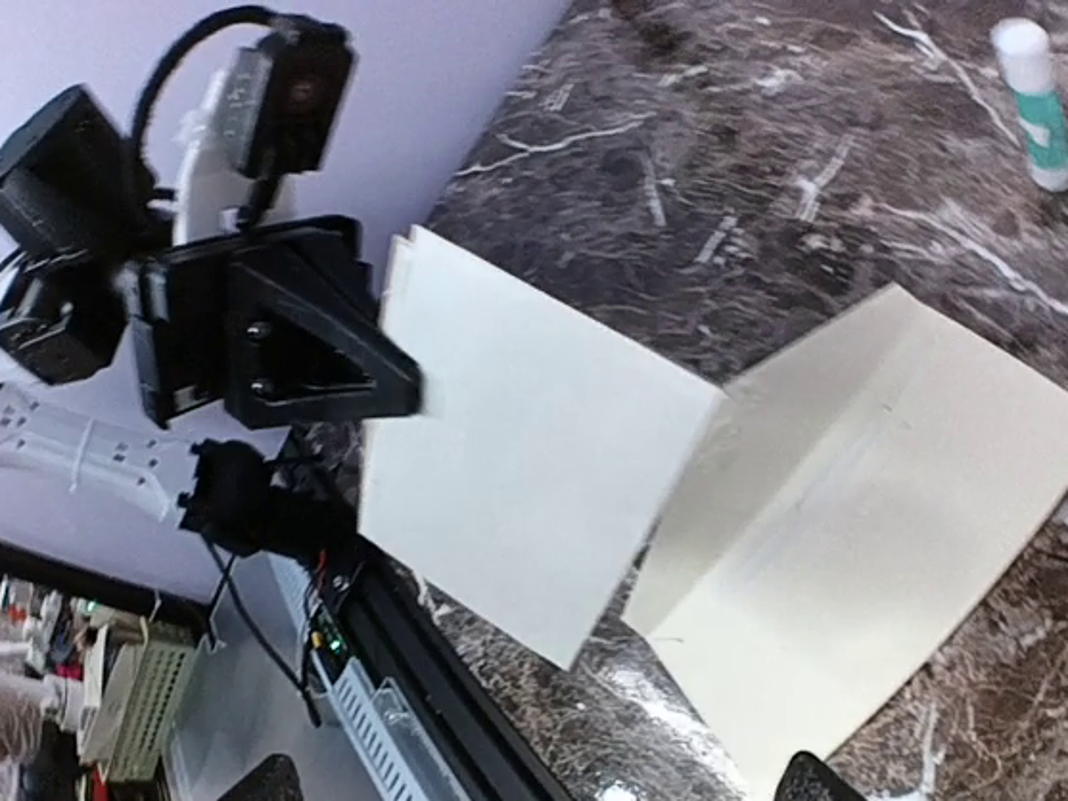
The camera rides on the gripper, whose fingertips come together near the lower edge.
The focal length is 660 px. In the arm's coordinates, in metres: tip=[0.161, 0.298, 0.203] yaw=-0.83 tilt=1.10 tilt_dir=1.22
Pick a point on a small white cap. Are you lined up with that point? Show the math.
Small white cap: pixel (1024, 58)
Going straight down, the gripper lands at: (874, 750)
Gap right in the image ~ 0.158 m
Gap up in the image ~ 0.231 m
Image right, in the arm's axes = (cos(yaw), sin(yaw)) = (cos(-0.83), sin(-0.83)) = (0.675, -0.738)
Image up, in the arm's axes = (-sin(yaw), cos(yaw)) = (0.738, 0.675)
Move = gap right * image right + gap up * image up = 0.158 * (0.675, -0.738) + 0.231 * (0.738, 0.675) = (0.277, 0.039) m
Target = tip + move = (0.161, 0.298) + (0.277, 0.039) = (0.438, 0.337) m
Length of the move = sqrt(0.277**2 + 0.039**2) = 0.280 m
Lined up (within 0.02 m)? 0.280 >= 0.02, so no
